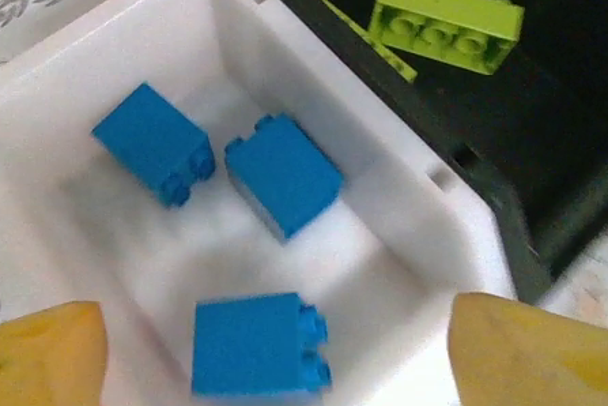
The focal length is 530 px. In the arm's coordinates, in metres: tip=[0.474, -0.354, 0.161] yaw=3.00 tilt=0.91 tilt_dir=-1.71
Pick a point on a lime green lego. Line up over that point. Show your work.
Lime green lego: pixel (460, 27)
Where the gripper would land: (277, 357)
Error right in the picture ≈ 0.088 m
Error up in the picture ≈ 0.141 m
Picture right, in the arm's axes = (cos(yaw), sin(yaw)) = (cos(3.00), sin(3.00)) = (-0.990, 0.141)
Picture up, in the arm's axes = (-sin(yaw), cos(yaw)) = (-0.141, -0.990)
Move = error right × picture right + error up × picture up = 0.088 × (-0.990, 0.141) + 0.141 × (-0.141, -0.990) = (-0.107, -0.127) m
New position = tip + move = (0.474, -0.354) + (-0.107, -0.127) = (0.367, -0.481) m
Distance to move = √((-0.107)² + (-0.127)²) = 0.166 m
Lined up to begin with (within 0.02 m)? 0.166 ≥ 0.02, so no
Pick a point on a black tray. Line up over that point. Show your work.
Black tray: pixel (556, 136)
Where the gripper would land: (277, 357)
Error right in the picture ≈ 0.134 m
Error up in the picture ≈ 0.095 m
Picture right, in the arm's axes = (cos(yaw), sin(yaw)) = (cos(3.00), sin(3.00)) = (-0.990, 0.141)
Picture up, in the arm's axes = (-sin(yaw), cos(yaw)) = (-0.141, -0.990)
Move = error right × picture right + error up × picture up = 0.134 × (-0.990, 0.141) + 0.095 × (-0.141, -0.990) = (-0.146, -0.075) m
New position = tip + move = (0.474, -0.354) + (-0.146, -0.075) = (0.328, -0.429) m
Distance to move = √((-0.146)² + (-0.075)²) = 0.164 m
Lined up to begin with (within 0.02 m)? 0.164 ≥ 0.02, so no
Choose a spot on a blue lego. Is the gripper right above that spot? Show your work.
Blue lego: pixel (158, 143)
Where the gripper would land: (277, 357)
Error right in the picture ≈ -0.047 m
Error up in the picture ≈ 0.080 m
Picture right, in the arm's axes = (cos(yaw), sin(yaw)) = (cos(3.00), sin(3.00)) = (-0.990, 0.141)
Picture up, in the arm's axes = (-sin(yaw), cos(yaw)) = (-0.141, -0.990)
Move = error right × picture right + error up × picture up = -0.047 × (-0.990, 0.141) + 0.080 × (-0.141, -0.990) = (0.035, -0.086) m
New position = tip + move = (0.474, -0.354) + (0.035, -0.086) = (0.509, -0.440) m
Distance to move = √(0.035² + (-0.086)²) = 0.093 m
Lined up (within 0.02 m)? 0.093 ≥ 0.02, so no
